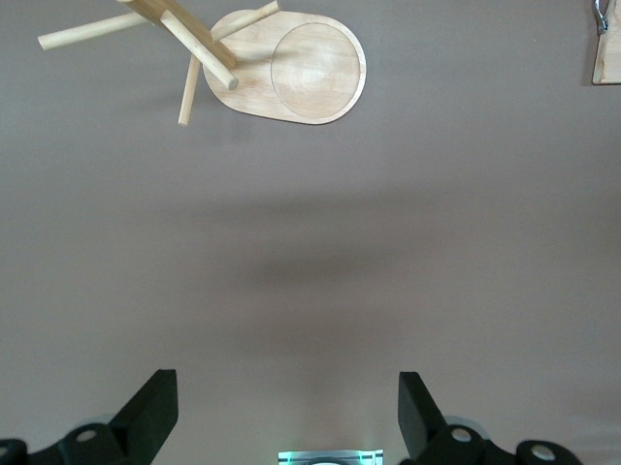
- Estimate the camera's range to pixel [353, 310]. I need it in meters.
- Around 0.609 m.
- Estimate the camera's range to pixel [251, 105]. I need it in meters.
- Around 0.510 m.
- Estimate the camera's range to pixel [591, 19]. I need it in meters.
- Around 0.487 m.
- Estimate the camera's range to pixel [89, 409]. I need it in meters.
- Around 0.664 m.
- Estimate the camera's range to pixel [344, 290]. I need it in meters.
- Around 0.598 m.
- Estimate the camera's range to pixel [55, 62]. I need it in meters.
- Around 0.499 m.
